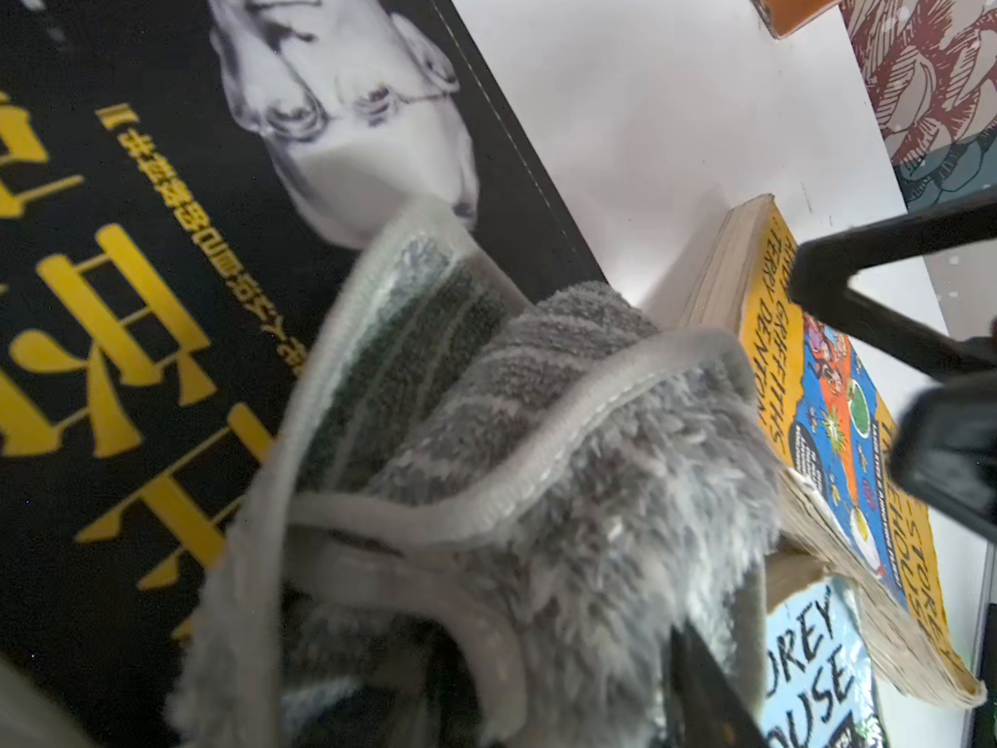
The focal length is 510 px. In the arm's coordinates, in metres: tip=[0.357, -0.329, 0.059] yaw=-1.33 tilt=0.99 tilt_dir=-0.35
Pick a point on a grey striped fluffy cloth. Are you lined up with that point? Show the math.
Grey striped fluffy cloth: pixel (545, 512)
Spot straight below the gripper: (465, 610)
Gap right in the image ≈ -0.018 m (as if seen from straight overhead; perspective puts the point's pixel right of the landing spot)
Gap up in the image ≈ 0.020 m
Image right, in the arm's axes = (cos(yaw), sin(yaw)) = (cos(-1.33), sin(-1.33)) = (0.238, -0.971)
Image up, in the arm's axes = (-sin(yaw), cos(yaw)) = (0.971, 0.238)
Move = gap right × image right + gap up × image up = -0.018 × (0.238, -0.971) + 0.020 × (0.971, 0.238) = (0.015, 0.022) m
Goal = tip + move = (0.357, -0.329) + (0.015, 0.022) = (0.372, -0.307) m
Distance to move = √(0.015² + 0.022²) = 0.027 m
Lined up (within 0.02 m)? 0.027 ≥ 0.02, so no
